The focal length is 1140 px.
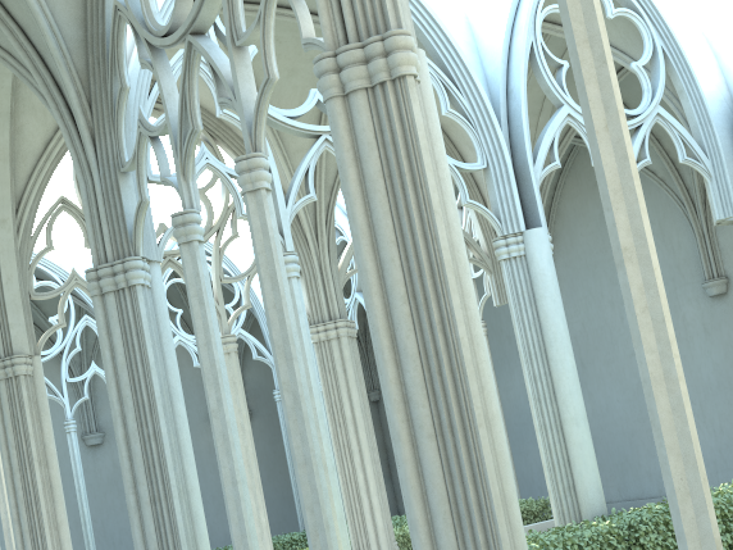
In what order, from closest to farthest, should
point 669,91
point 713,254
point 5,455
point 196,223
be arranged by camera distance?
point 196,223 < point 5,455 < point 669,91 < point 713,254

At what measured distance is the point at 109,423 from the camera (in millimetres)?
27409

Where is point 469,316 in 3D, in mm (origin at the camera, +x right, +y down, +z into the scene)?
(559, 223, 6159)

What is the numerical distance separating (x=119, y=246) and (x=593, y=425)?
15.6 meters

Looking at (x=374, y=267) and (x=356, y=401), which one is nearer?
(x=374, y=267)

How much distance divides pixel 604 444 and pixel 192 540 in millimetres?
15203

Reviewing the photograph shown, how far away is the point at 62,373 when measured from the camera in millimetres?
22926

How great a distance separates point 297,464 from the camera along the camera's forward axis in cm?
740

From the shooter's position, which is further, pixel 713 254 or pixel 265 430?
pixel 265 430

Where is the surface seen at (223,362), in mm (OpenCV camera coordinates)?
(-1100, 672, 8717)

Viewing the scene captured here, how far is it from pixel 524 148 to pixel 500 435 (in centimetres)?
711

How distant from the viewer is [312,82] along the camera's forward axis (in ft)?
51.9

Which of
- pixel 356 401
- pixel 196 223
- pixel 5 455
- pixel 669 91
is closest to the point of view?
pixel 196 223

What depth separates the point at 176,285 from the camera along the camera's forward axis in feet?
91.0

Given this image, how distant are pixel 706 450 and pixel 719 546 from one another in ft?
57.3

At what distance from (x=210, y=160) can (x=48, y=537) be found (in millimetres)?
5513

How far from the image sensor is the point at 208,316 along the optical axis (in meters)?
8.68

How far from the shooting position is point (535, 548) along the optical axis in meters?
10.4

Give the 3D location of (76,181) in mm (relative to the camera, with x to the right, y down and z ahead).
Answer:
(-3855, -1236, 15181)

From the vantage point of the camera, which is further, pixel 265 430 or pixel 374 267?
pixel 265 430

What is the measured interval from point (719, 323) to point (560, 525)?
990cm

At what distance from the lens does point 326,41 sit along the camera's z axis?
20.7 ft

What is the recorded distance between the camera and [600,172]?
15.7 ft
